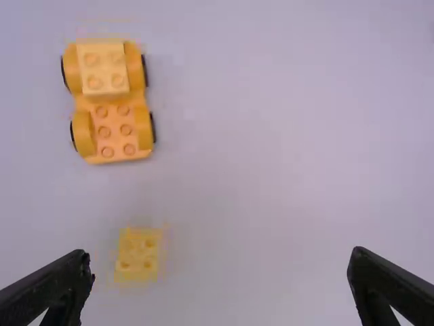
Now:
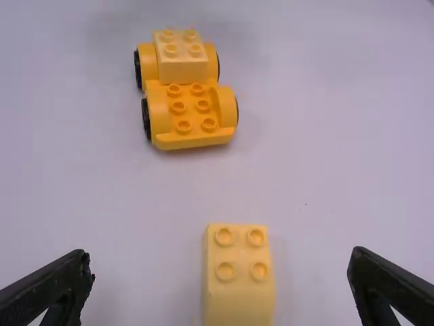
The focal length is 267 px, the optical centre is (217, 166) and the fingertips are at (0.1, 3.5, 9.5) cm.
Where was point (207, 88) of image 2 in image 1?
[131, 108]
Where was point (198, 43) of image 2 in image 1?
[120, 67]
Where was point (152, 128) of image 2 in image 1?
[78, 150]
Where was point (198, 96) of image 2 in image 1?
[122, 117]
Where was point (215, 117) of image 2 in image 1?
[135, 141]
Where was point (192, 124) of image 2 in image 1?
[115, 149]
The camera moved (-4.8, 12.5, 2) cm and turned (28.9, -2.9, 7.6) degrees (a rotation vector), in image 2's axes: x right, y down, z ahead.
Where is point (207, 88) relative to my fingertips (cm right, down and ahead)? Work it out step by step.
Match in image 1: (131, 108)
Lens distortion: small
Without the rotation = (131, 108) rotated by (-28.9, 2.9, -7.6) degrees = (146, 257)
Shift in y = 257 - 88 = 169 px
Pixels from centre = 257 - 166 = 91 px
Depth = (focal length * move down - pixels from centre * move ahead) / shift = (267 * 12.5 - 91 * 2) / 169 = (3337.5 - 182) / 169 = 3155.5 / 169 = 18.7 cm
Right of the camera = (x - centre x) * depth / focal length = (207 - 217) * 18.7 / 267 = -0.7 cm
Down from the camera = (y - centre y) * depth / focal length = (88 - 166) * 18.7 / 267 = -5.5 cm
From the fingertips = (right, down, depth) - fingertips = (-0.7, -5.5, 18.7) - (0.1, 3.5, 9.5) = (-0.8, -9.0, 9.2) cm
Would closing now pinch that exact spot? no
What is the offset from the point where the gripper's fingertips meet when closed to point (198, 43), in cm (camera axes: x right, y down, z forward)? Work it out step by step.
Match in image 1: (120, 67)
Lens distortion: small
Without the rotation = (120, 67) rotated by (-28.9, 2.9, -7.6) degrees = (136, 218)
Shift in y = 218 - 43 = 175 px
Pixels from centre = 218 - 166 = 52 px
Depth = (focal length * move down - pixels from centre * move ahead) / shift = (267 * 12.5 - 52 * 2) / 175 = (3337.5 - 104) / 175 = 3233.5 / 175 = 18.5 cm
Right of the camera = (x - centre x) * depth / focal length = (198 - 217) * 18.5 / 267 = -1.3 cm
Down from the camera = (y - centre y) * depth / focal length = (43 - 166) * 18.5 / 267 = -8.5 cm
From the fingertips = (right, down, depth) - fingertips = (-1.3, -8.5, 18.5) - (0.1, 3.5, 9.5) = (-1.4, -12.0, 9.0) cm
Would closing now pinch that exact spot? no
